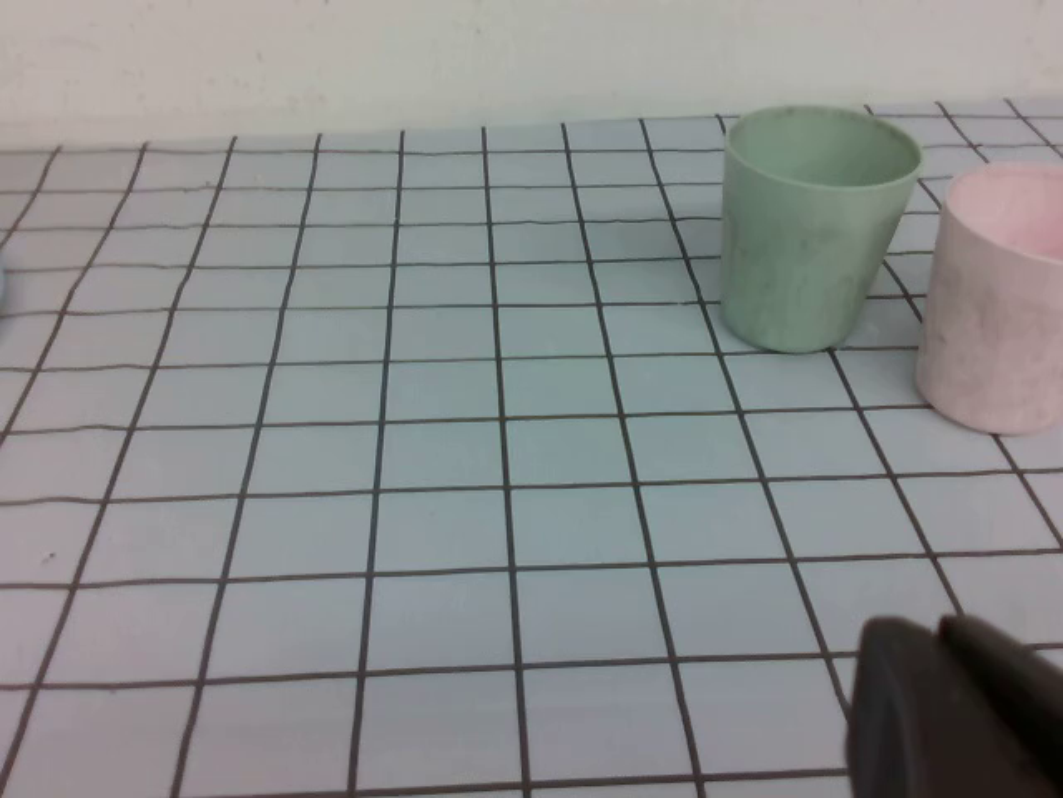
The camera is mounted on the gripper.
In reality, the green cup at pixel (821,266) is six centimetres wide.
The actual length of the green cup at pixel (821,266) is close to ten centimetres.
